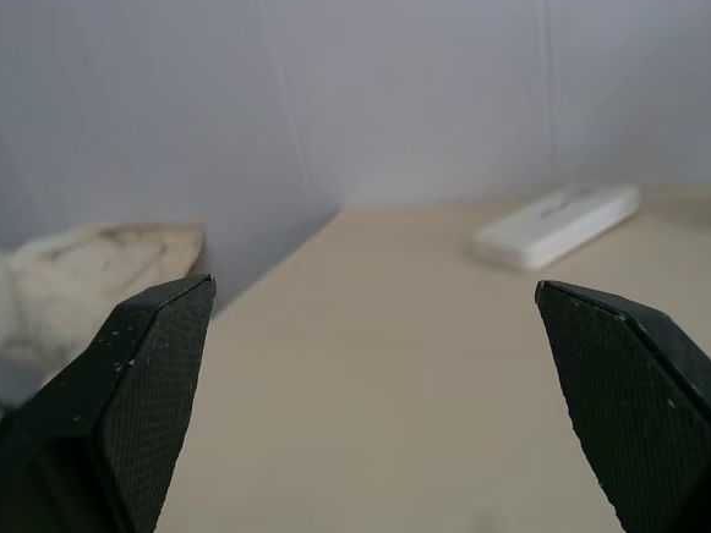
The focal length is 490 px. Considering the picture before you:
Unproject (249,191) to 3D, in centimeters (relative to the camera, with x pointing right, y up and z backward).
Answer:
(-19.0, 13.4, -84.8)

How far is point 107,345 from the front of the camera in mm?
67

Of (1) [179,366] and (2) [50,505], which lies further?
(1) [179,366]

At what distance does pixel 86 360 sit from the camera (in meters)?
0.07

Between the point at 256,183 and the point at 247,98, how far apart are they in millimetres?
143

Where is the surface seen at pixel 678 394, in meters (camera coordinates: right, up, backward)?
(0.043, -0.017, -0.064)

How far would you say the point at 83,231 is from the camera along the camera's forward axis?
95.8cm

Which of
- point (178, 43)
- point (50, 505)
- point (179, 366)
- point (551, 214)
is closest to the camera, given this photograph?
point (50, 505)

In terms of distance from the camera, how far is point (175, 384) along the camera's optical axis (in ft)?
0.25

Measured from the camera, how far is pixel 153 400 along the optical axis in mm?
69

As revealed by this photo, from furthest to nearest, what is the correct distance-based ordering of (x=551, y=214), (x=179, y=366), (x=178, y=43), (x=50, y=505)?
(x=178, y=43) → (x=551, y=214) → (x=179, y=366) → (x=50, y=505)

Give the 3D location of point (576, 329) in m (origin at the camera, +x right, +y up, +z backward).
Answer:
(0.040, -0.012, -0.089)

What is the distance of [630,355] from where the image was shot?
0.07m

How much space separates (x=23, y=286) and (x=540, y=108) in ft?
2.94

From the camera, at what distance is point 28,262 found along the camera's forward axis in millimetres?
858

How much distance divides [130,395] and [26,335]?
1.03 metres

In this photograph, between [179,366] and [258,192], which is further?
[258,192]

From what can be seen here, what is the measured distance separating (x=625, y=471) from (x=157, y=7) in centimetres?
89.2

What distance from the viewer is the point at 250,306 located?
1.711 feet

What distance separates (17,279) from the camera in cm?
84.6

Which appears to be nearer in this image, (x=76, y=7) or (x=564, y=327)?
(x=564, y=327)

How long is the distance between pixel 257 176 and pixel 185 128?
15.6 cm
